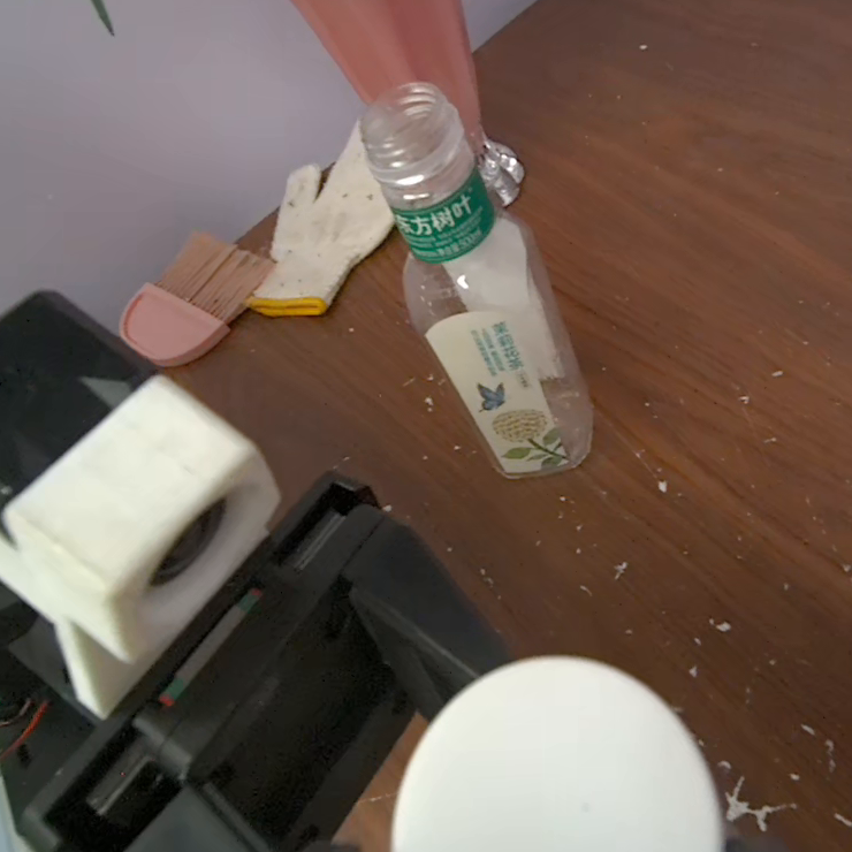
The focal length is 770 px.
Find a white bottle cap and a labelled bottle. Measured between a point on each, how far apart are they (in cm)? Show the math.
White bottle cap: pixel (556, 820), depth ≈ 8.3 cm
Labelled bottle: pixel (480, 291), depth ≈ 34.3 cm
Difference in the image plane ≈ 10.2 cm
Depth difference = 34.3 - 8.3 = 26.0 cm
Distance = √(difference in the image plane² + depth difference²) = √(10.2² + 26.0²) = 27.9 cm
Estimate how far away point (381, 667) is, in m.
0.217
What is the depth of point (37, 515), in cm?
11.3
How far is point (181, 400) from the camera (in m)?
0.127
